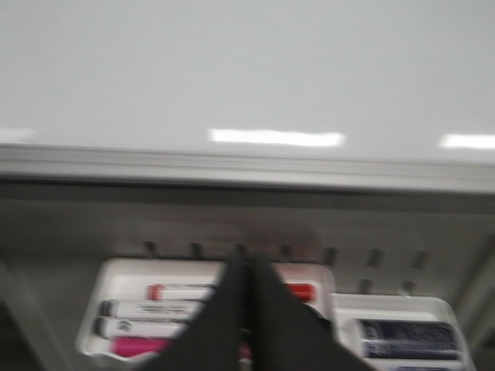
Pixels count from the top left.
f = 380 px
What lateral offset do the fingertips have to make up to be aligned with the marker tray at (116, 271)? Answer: 119 mm to the left
